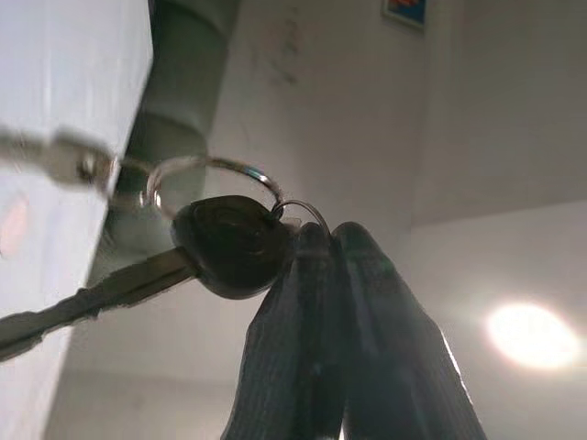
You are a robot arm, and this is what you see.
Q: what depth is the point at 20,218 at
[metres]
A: 0.231 metres
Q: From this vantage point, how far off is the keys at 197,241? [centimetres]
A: 10.2 centimetres
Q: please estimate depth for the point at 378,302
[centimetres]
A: 6.6 centimetres
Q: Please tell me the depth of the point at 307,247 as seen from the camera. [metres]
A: 0.080 metres
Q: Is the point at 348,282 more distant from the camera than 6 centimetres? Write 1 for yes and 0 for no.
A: 1
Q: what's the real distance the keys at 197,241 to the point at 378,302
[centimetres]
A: 5.5 centimetres
